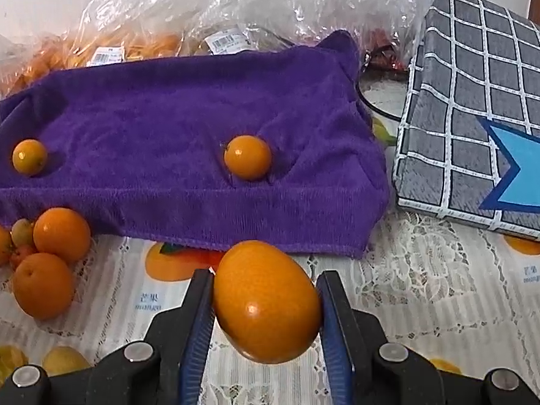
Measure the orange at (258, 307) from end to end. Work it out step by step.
True size: about 2.9 cm
Edges: (228, 338), (299, 267)
Apparent size = sqrt((299 - 228)^2 + (338 - 267)^2) = 100 px
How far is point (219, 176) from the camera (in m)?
0.274
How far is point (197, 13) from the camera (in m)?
0.431
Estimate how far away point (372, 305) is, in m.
0.202
